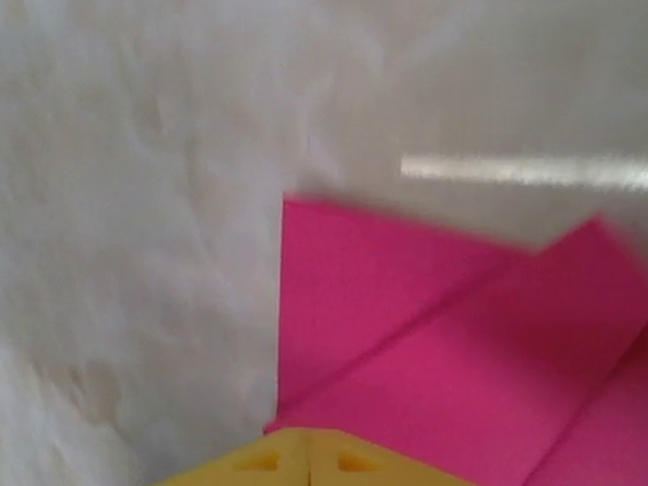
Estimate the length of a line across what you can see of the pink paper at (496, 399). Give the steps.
Actual size ≈ 3.0 cm
Endpoints: (438, 313), (538, 461)
Size in pixels = √((538 − 438)² + (461 − 313)²) = 179 px
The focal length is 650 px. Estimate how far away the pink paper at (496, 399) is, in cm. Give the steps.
Depth = focal length × actual size ÷ size in pixels = 650 × 3.0 ÷ 179 = 10.9 cm
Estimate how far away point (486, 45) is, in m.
0.108
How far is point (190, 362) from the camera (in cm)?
18.3
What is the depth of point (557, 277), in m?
0.103
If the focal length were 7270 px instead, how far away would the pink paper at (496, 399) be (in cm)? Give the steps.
Depth = focal length × actual size ÷ size in pixels = 7270 × 3.0 ÷ 179 = 121.8 cm
